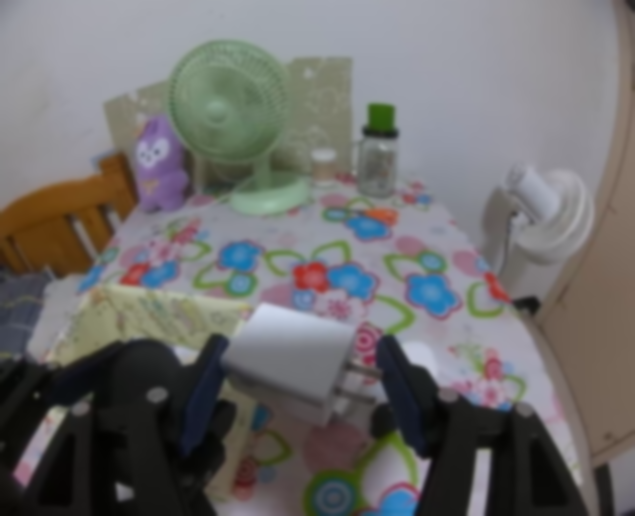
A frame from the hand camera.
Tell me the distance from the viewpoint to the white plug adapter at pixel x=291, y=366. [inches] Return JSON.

{"value_in": 3.7}

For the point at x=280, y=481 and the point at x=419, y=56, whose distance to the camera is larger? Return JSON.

{"value": "point at x=419, y=56"}

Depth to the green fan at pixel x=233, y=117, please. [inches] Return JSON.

{"value_in": 14.1}

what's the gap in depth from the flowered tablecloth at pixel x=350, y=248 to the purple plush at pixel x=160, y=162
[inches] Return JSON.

{"value_in": 2.8}

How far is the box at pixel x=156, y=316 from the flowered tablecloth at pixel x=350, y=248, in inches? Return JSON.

{"value_in": 11.4}

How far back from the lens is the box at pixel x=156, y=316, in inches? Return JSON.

{"value_in": 9.6}

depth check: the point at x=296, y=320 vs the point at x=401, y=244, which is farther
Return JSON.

{"value": "point at x=401, y=244"}

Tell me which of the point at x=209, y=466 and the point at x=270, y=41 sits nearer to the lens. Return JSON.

{"value": "point at x=209, y=466"}

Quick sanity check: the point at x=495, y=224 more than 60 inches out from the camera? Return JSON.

{"value": false}

